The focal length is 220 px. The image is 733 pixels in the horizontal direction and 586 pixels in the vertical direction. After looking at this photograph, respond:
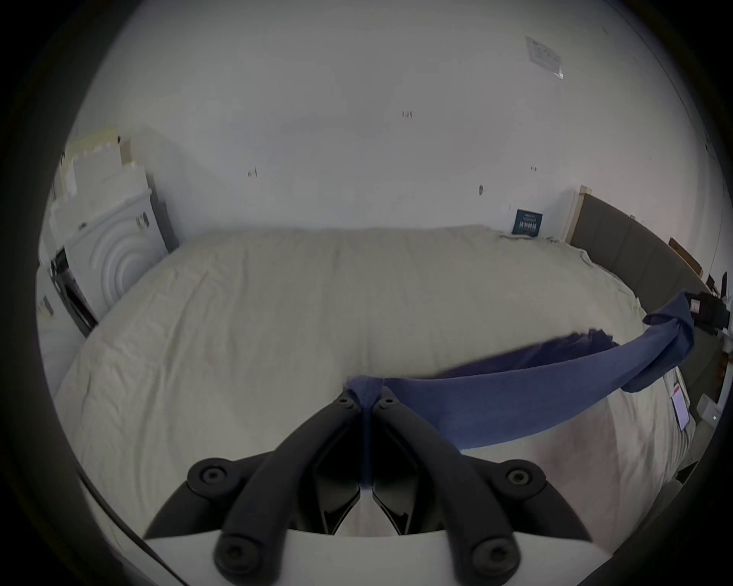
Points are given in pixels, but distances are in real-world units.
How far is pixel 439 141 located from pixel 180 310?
1.031 meters

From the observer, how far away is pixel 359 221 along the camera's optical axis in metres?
0.899

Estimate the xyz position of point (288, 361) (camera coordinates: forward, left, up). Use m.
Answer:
(0.337, 0.132, -0.113)

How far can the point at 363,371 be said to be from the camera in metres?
0.326

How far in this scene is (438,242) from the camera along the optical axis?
0.717 m

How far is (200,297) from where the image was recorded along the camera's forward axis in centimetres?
47.3

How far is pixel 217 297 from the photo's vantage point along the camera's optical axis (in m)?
0.473

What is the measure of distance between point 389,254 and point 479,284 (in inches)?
10.75

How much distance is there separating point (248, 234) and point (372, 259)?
591 mm

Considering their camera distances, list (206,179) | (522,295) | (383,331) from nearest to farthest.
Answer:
(383,331)
(522,295)
(206,179)

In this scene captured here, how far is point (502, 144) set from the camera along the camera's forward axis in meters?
0.651

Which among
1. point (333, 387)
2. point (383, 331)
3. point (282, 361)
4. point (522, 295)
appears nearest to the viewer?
point (333, 387)

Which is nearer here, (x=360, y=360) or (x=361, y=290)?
(x=360, y=360)

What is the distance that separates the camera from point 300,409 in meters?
0.271

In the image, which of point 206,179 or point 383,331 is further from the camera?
point 206,179

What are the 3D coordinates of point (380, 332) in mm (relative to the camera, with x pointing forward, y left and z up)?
(391, -23, -71)

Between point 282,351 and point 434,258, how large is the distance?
0.487m

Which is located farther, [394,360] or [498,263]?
[498,263]

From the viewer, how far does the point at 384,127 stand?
0.660 m

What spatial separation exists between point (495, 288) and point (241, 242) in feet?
2.938

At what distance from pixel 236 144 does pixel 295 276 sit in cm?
70.6

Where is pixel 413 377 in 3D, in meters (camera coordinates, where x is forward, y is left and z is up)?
(0.315, -0.071, -0.131)

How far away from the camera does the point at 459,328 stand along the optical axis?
0.395 meters
